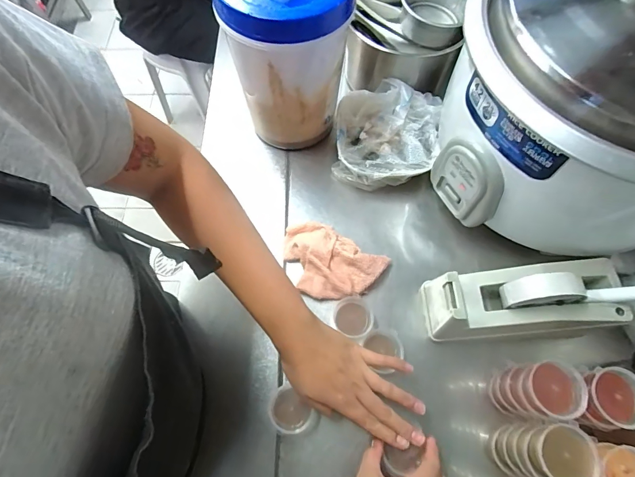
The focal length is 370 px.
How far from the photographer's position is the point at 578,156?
1.038 ft

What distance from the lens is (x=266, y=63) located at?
0.428 meters

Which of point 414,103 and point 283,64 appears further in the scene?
point 414,103

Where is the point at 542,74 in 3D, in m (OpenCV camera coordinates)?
(0.201, -0.146, 0.327)

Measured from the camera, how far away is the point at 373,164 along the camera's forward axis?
0.534 m

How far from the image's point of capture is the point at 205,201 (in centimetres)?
36.7

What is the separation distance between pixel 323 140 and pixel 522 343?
41.7 centimetres

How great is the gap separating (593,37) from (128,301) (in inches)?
16.47

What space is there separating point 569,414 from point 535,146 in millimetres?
248

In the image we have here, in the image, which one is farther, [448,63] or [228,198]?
[448,63]

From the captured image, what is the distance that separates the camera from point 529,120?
13.05 inches

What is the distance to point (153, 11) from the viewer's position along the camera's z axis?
1.135 m

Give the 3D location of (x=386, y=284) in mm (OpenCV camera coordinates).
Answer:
(96, 64, 507)

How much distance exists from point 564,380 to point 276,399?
0.990ft

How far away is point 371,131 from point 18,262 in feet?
1.599

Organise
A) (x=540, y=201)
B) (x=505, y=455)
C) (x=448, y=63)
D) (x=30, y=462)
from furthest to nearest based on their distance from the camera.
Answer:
(x=448, y=63) → (x=540, y=201) → (x=505, y=455) → (x=30, y=462)

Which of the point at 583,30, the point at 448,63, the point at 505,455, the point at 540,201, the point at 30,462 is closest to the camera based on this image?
the point at 30,462

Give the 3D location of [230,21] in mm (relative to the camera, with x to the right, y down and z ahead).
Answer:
(-95, -237, 399)

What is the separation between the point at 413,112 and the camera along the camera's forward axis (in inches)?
22.28

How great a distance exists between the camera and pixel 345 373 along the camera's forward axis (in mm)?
390

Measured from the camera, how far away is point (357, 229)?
0.541m

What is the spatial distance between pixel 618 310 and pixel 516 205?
15.5 centimetres

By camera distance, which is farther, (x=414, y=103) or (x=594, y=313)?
(x=414, y=103)
